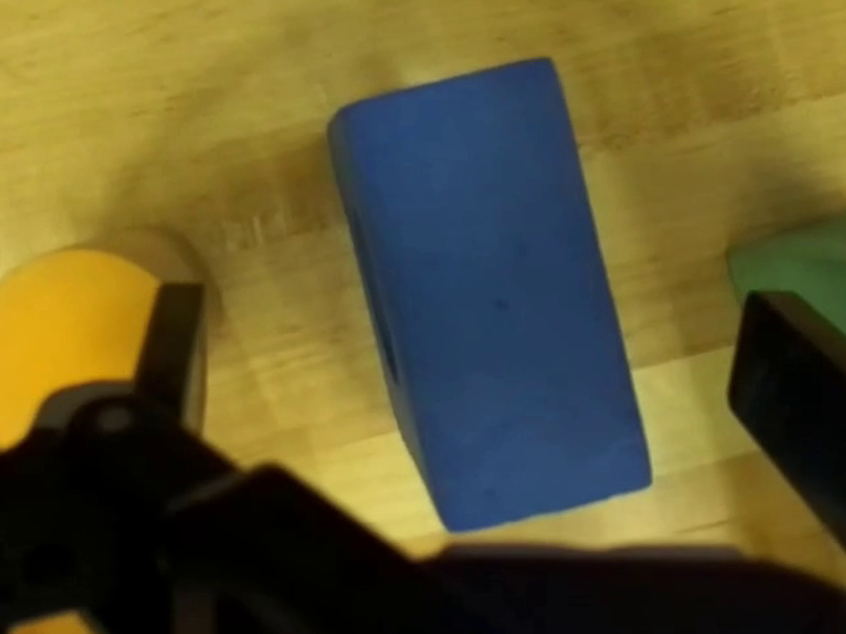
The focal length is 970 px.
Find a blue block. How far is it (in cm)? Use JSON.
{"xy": [455, 147], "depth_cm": 16.1}
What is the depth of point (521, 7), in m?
0.235
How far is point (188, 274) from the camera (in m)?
0.197
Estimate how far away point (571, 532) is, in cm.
23.5
